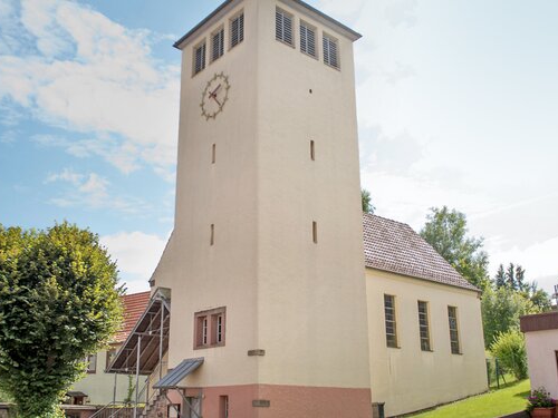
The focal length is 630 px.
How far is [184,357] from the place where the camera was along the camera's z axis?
24558mm

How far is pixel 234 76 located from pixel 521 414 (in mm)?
16452

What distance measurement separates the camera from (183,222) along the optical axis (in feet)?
86.5

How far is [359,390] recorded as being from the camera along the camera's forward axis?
78.6 feet

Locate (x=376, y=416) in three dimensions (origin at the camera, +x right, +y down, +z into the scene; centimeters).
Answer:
(396, 841, 2532)

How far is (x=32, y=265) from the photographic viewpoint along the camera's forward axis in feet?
80.5

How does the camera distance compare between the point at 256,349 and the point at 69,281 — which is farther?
the point at 69,281

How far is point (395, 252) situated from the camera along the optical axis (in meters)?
31.6

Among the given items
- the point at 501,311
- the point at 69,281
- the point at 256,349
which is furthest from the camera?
the point at 501,311

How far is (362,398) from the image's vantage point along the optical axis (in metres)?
23.9

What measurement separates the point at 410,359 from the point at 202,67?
16.2m

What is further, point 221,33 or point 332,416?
point 221,33

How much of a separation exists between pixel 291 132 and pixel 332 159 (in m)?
2.28

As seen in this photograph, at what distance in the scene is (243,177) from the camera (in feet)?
78.4

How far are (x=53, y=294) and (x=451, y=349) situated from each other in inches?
746

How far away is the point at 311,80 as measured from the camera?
87.3 ft

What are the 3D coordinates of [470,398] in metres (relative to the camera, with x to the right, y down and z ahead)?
(9.15, 9.07, 29.84)

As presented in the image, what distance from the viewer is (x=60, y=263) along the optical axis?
25188 millimetres

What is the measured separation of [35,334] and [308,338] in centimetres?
1026

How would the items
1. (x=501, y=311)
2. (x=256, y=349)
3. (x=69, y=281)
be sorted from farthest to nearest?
(x=501, y=311), (x=69, y=281), (x=256, y=349)

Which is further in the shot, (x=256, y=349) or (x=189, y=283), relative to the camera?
(x=189, y=283)

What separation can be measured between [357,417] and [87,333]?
11.0m

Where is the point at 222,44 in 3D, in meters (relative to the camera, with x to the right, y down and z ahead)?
(-2.46, -7.22, 27.35)
